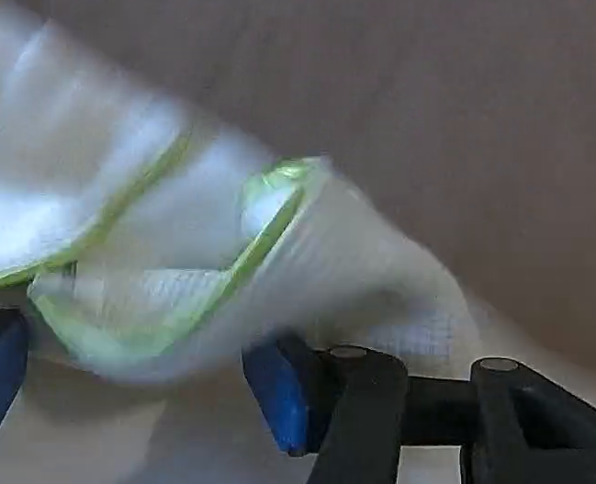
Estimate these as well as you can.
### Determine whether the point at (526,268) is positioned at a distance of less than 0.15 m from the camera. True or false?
False

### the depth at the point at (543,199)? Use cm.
Close to 26.6 cm.

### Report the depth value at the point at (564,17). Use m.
I'd estimate 0.344 m.

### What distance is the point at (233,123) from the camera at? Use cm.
The depth is 27.8 cm.

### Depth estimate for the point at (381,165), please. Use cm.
It's 27.1 cm away.

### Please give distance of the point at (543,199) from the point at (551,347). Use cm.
~6.7 cm

